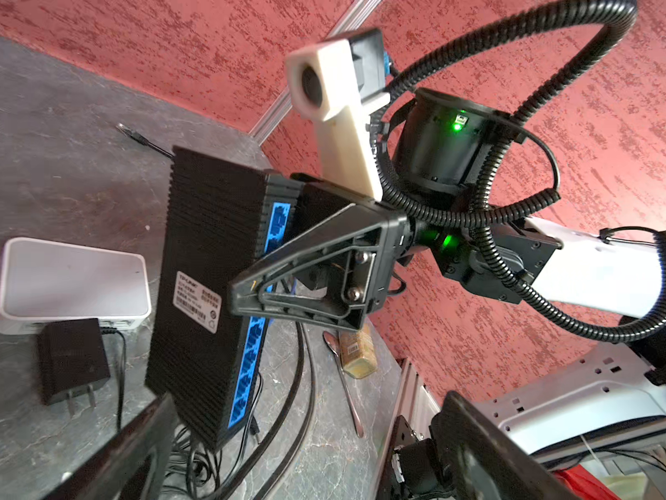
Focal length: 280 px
Input: Now find how far the black switch near 205,224 is from pixel 51,166. (Unit: inches) Leave out the unit.
Output: 11.5
Input: What's the depth to the black switch near 205,224 in inches? Leave out the unit.
Output: 5.2
Input: How far is pixel 507,361 from where the picture was taken in inches? Leave out the unit.
Output: 26.8
Input: I need to know: is pixel 145,316 nearer the camera than pixel 493,67 is?
Output: Yes.
Input: Can you tell how far pixel 51,166 is from the camera in inches? Leave out the unit.
Output: 10.9
Input: How far back from the lens is pixel 48,464 in inches? Leave out the unit.
Output: 6.7
Input: How far is pixel 148,384 from me, looking through this camera in inches? Leave out the unit.
Output: 6.1
